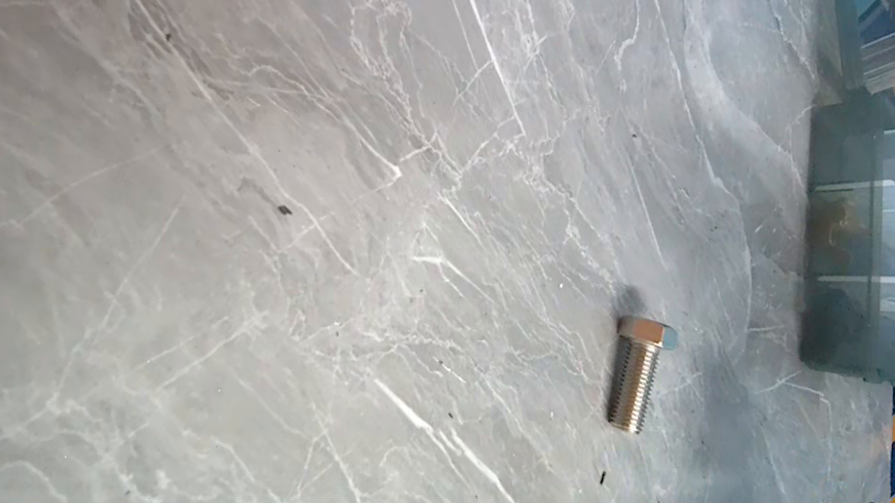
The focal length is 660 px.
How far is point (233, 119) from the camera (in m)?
0.19
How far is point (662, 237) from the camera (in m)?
0.35
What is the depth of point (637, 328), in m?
0.31
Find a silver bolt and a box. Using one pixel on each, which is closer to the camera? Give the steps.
Silver bolt: at (637, 375), depth ≈ 30.9 cm
Box: at (861, 222), depth ≈ 48.1 cm
Compare the depths: 30.9 < 48.1
Closer to the camera: silver bolt
